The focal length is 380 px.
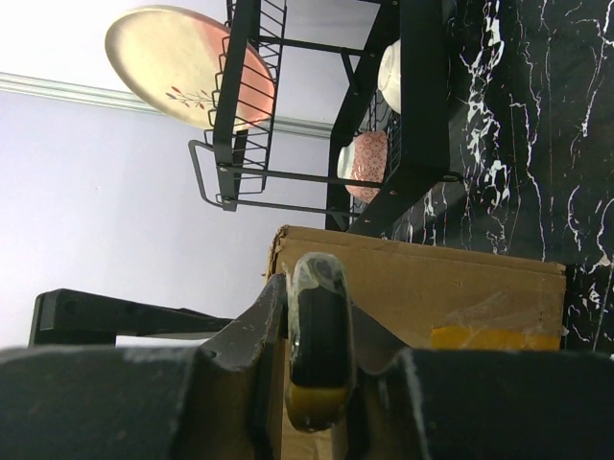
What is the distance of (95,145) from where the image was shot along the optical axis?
86.9cm

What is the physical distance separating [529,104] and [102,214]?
2.785 ft

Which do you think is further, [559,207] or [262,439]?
[559,207]

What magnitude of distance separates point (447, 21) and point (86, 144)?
0.803 m

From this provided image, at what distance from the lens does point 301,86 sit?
790 mm

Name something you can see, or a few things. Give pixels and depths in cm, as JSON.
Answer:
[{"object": "knife handle", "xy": [320, 345], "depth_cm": 6.9}]

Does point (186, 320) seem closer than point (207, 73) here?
Yes

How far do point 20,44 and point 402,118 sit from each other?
80.2cm

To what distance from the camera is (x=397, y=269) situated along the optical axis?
210mm

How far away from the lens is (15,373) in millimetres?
33

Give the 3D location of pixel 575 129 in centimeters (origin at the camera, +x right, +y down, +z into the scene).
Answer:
(16.8, -6.6, 23.6)

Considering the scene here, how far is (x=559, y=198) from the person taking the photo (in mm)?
242

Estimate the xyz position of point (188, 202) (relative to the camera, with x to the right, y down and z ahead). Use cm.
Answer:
(-28.4, -7.3, 87.2)

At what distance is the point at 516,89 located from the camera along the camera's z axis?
0.302 metres

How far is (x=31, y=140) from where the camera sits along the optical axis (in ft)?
2.790

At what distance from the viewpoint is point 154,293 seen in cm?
82.5

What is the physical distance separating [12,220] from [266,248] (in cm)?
55.7

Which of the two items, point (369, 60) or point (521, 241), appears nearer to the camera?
point (521, 241)
